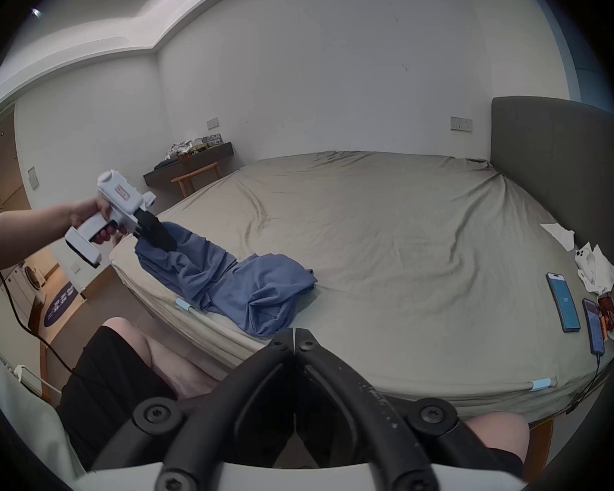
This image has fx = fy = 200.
Input: Am I right that the surface at column 308, row 171 is closer to the camera than the surface at column 284, row 105, or not?
Output: Yes.
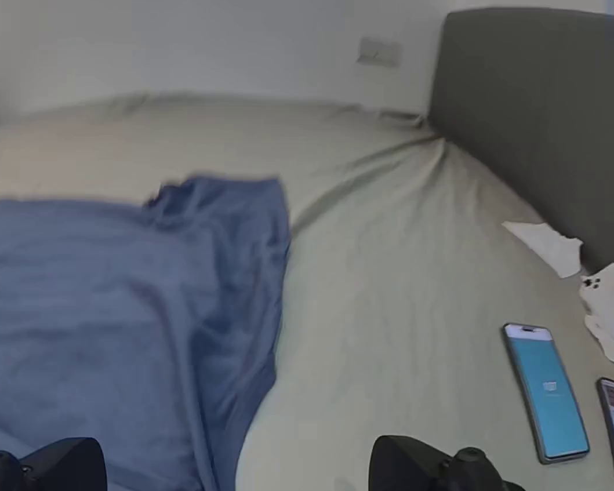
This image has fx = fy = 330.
Input: Am I right that the surface at column 145, row 476 is closer to the camera than the surface at column 113, row 333, or not?
Output: Yes.
